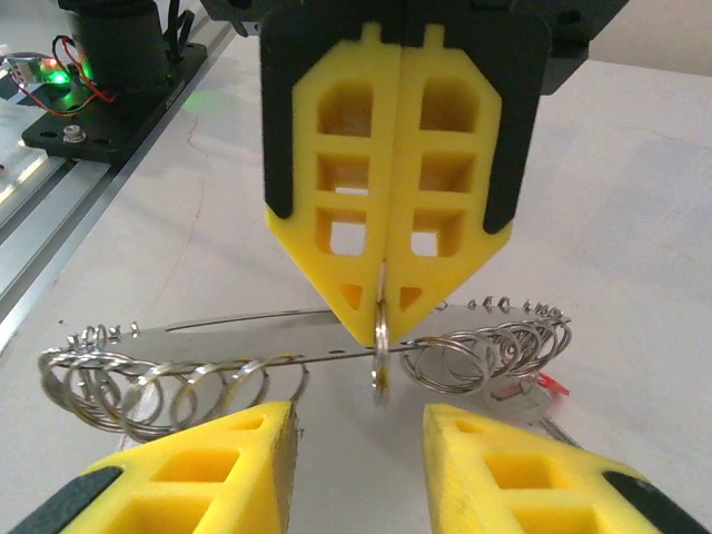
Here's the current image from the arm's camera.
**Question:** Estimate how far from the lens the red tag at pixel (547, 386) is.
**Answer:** I'd estimate 20.5 cm.

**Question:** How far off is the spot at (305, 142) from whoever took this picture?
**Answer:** That's 8.3 cm.

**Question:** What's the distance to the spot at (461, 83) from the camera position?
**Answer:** Roughly 7.9 cm from the viewpoint.

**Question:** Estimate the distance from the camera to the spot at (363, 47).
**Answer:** About 7.7 cm.

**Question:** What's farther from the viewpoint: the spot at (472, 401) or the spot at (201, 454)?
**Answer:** The more distant is the spot at (472, 401).

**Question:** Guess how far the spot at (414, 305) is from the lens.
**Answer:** It's about 9.5 cm away.

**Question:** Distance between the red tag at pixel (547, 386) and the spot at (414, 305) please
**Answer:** Close to 14.4 cm.

